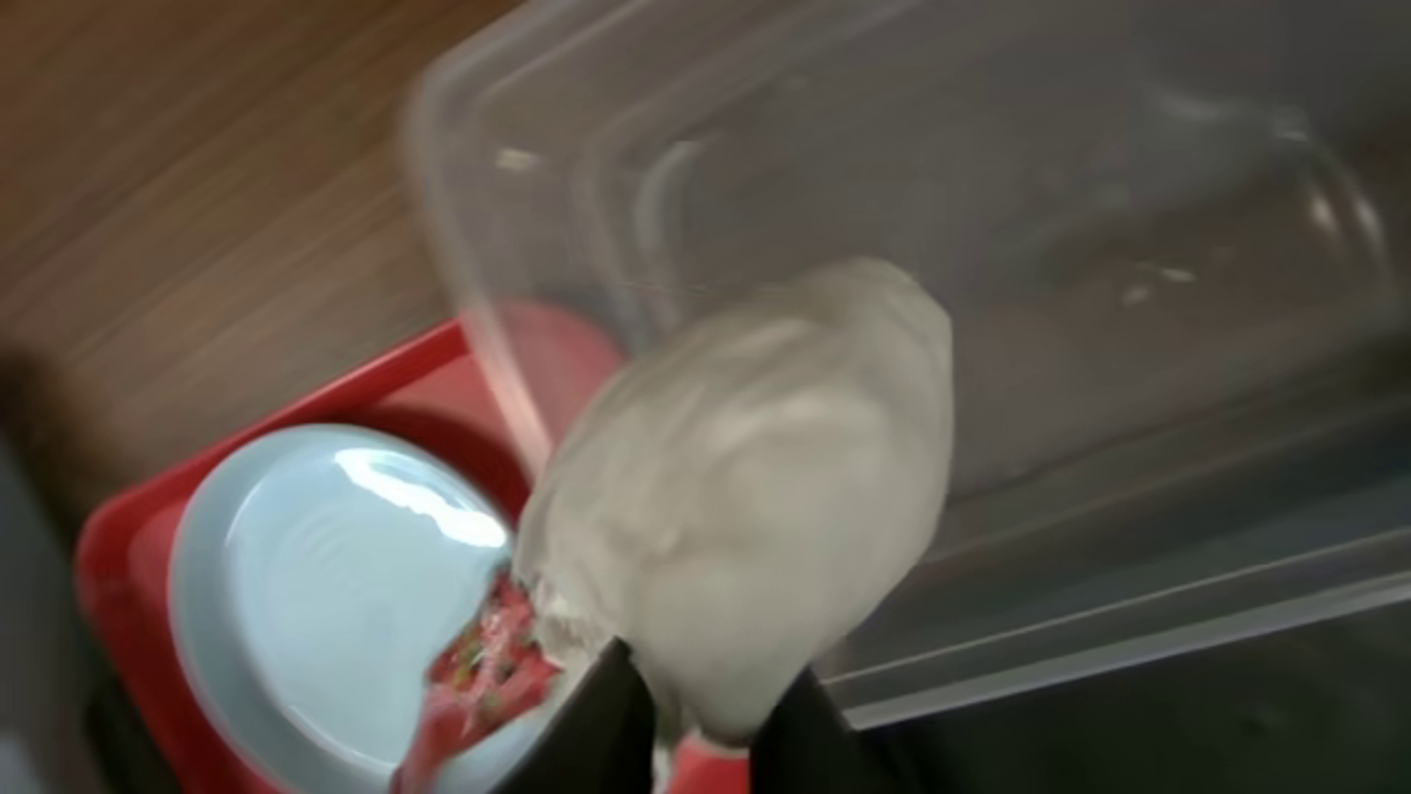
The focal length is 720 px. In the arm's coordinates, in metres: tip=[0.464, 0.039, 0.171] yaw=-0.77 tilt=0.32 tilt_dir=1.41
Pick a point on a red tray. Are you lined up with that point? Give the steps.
Red tray: pixel (413, 395)
Spot straight below the gripper: (697, 657)
Offset right in the picture ~ -0.153 m
Offset up in the picture ~ -0.001 m
Picture right, in the arm's axes = (cos(yaw), sin(yaw)) = (cos(-0.77), sin(-0.77)) = (0.718, -0.696)
Picture up, in the arm's axes = (-sin(yaw), cos(yaw)) = (0.696, 0.718)
Move = offset right * picture right + offset up * picture up = -0.153 * (0.718, -0.696) + (-0.001) * (0.696, 0.718) = (-0.111, 0.106) m
New position = tip + move = (0.464, 0.039) + (-0.111, 0.106) = (0.353, 0.145) m
Distance to move = sqrt((-0.111)**2 + 0.106**2) = 0.153 m
Lined up (within 0.02 m)? 0.153 >= 0.02, so no
